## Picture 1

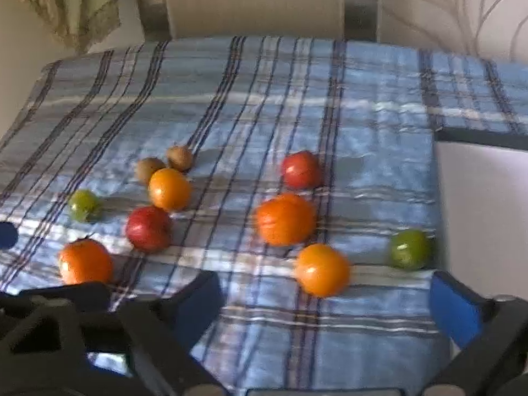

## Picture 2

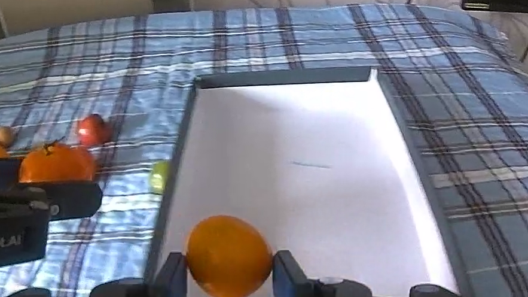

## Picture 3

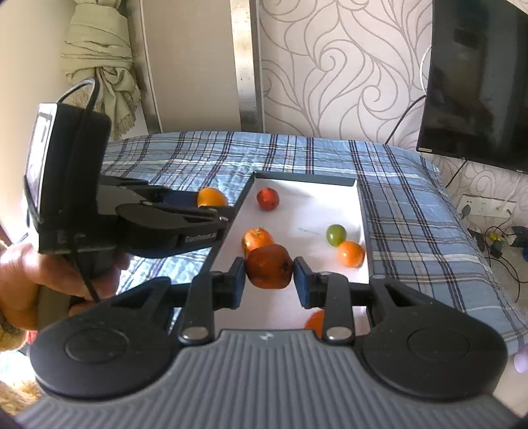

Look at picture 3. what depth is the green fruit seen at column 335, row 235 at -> around 29.7 centimeters
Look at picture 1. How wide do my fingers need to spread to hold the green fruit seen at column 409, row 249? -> around 2.7 centimeters
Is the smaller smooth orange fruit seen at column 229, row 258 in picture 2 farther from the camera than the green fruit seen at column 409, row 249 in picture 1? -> no
